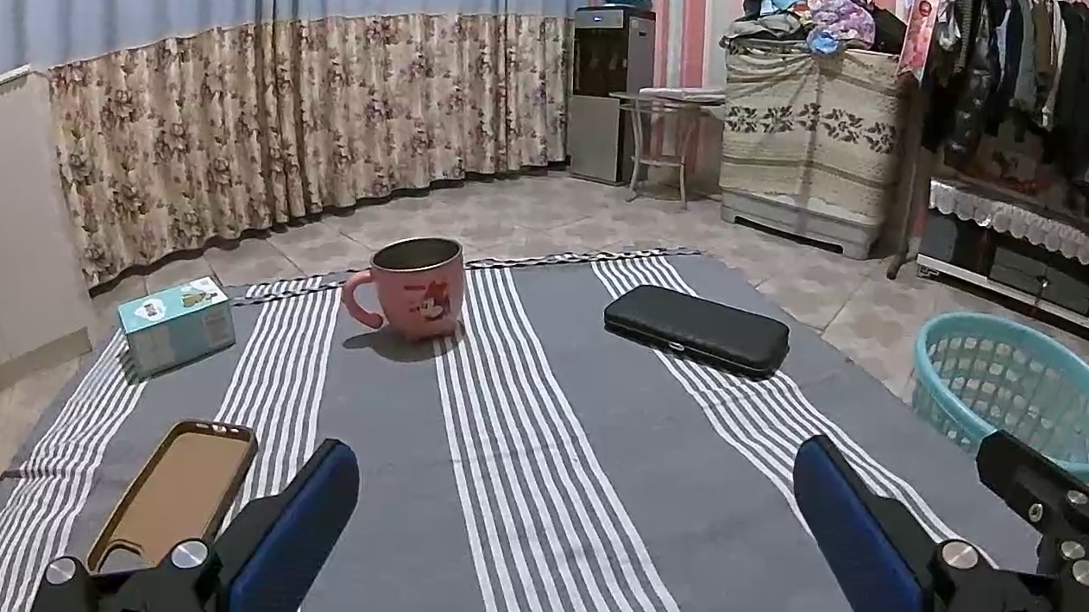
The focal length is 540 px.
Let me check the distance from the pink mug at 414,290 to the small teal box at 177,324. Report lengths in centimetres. 22.3 cm
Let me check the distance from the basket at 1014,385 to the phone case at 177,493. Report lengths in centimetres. 75.6 cm
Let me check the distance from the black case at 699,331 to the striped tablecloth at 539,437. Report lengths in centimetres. 17.2 cm
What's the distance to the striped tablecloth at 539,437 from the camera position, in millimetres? 332 mm
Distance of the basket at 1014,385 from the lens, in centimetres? 43.2 cm
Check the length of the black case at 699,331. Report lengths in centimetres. 16.0 cm
